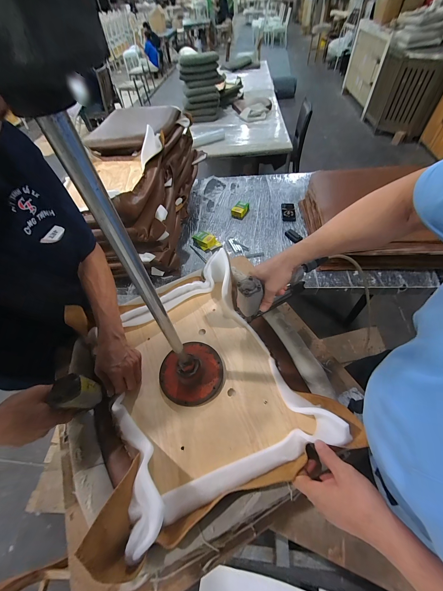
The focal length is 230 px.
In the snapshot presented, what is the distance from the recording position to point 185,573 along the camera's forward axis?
37.6 cm

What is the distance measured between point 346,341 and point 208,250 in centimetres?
100.6

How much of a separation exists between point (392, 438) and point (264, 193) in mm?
1548

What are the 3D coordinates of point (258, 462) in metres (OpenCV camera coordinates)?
(0.066, 0.302, 0.406)

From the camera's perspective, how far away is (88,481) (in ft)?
1.335

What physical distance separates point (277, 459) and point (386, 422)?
0.666ft

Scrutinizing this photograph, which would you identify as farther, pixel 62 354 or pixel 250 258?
pixel 250 258

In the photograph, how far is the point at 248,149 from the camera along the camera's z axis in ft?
7.492

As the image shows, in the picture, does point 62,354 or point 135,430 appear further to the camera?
point 62,354

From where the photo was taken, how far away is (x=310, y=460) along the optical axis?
39.3 cm

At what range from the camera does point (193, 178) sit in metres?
1.389

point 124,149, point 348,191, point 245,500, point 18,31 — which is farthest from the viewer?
point 348,191

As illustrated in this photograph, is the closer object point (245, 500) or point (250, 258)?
point (245, 500)

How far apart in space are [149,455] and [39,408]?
0.674 feet

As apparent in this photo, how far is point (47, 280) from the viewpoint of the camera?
490 millimetres

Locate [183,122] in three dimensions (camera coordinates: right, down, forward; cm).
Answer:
(-20.7, -95.2, 127.4)

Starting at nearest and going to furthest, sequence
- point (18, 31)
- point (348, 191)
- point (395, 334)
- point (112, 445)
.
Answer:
point (18, 31) → point (112, 445) → point (348, 191) → point (395, 334)

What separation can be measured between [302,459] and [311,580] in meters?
1.131

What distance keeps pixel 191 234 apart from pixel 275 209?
21.43 inches

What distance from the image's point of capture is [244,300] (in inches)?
19.77

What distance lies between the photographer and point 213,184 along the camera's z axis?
66.19 inches

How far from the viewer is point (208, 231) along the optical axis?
1.396m

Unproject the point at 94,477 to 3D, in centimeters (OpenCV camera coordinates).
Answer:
(-23.6, 33.6, 41.4)
